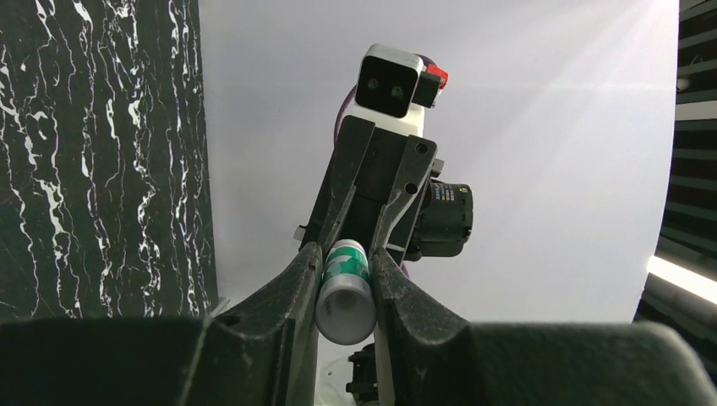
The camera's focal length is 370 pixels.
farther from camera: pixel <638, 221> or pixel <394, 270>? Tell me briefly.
Pixel <638, 221> lies farther out.
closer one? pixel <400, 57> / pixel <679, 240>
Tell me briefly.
Pixel <400, 57> is closest.
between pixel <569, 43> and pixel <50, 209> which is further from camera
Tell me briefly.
Pixel <569, 43> is further.
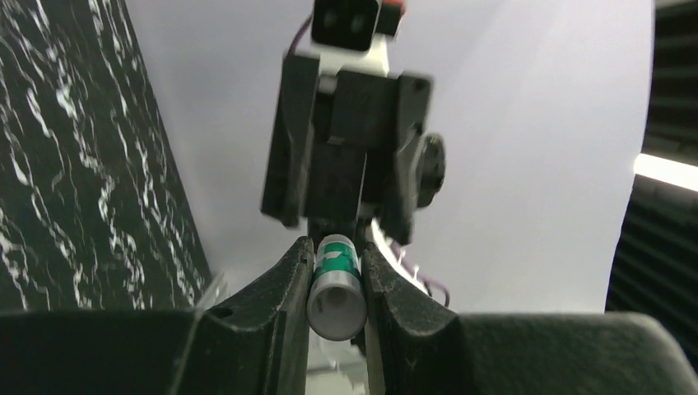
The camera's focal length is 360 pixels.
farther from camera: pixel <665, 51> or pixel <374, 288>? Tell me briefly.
Pixel <665, 51> lies farther out.
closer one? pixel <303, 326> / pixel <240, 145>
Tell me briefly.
Pixel <303, 326> is closest.
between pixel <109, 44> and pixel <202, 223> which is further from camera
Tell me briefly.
Pixel <202, 223> is further.
